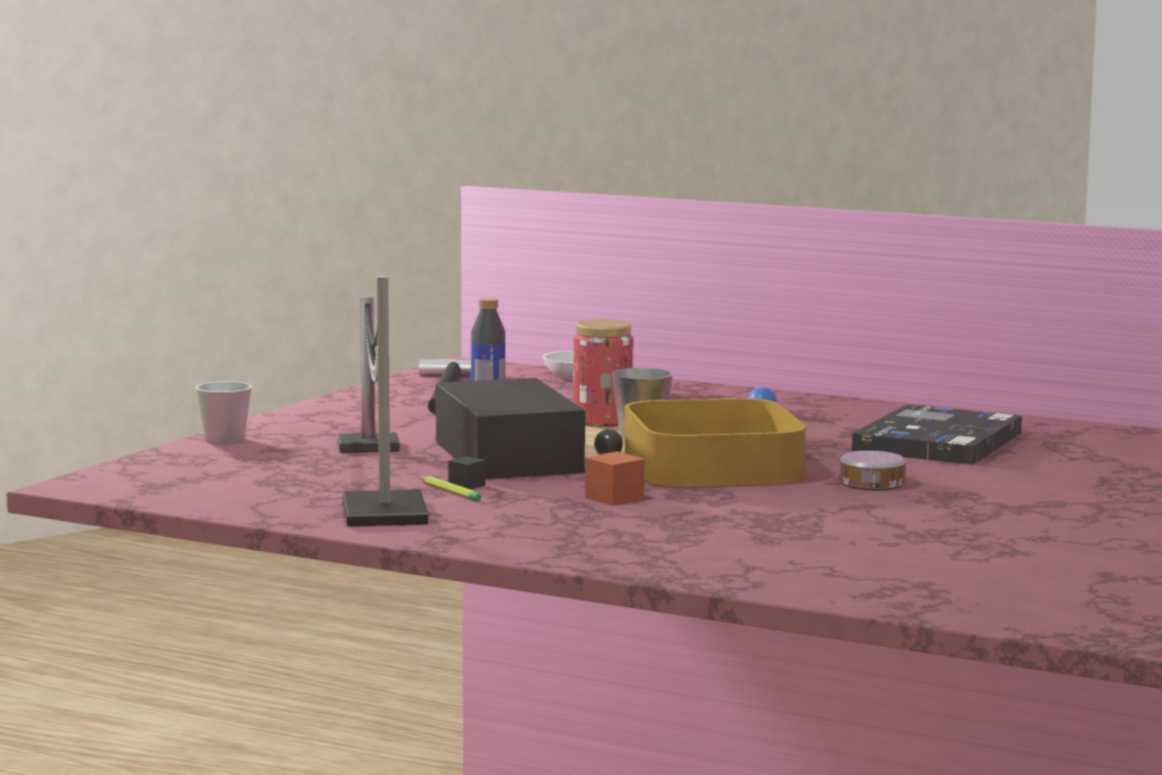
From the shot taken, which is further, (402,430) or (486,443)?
(402,430)

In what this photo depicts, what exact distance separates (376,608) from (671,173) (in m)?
2.190

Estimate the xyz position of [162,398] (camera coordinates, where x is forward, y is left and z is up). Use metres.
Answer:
(5.879, 1.086, -0.029)

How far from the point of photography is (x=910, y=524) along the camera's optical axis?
2718 millimetres

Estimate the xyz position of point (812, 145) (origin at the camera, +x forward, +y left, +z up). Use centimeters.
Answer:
(720.0, -73.5, 77.0)

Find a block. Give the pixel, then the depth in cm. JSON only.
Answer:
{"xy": [615, 478], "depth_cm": 279.5}

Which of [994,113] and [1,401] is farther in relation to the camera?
[994,113]

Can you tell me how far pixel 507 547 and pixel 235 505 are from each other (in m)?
0.389

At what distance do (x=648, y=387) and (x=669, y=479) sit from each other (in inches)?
10.47

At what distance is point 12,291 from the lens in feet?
18.274

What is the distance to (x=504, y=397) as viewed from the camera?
3022mm

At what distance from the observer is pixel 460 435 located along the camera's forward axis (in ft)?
9.841

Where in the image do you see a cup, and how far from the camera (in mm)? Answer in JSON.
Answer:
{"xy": [224, 411], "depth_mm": 3109}

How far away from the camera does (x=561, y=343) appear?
3774mm

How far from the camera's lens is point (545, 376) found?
3.640 metres

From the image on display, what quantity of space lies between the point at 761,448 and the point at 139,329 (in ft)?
10.559

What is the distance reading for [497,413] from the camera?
2922mm

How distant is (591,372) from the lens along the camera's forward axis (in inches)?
127.13
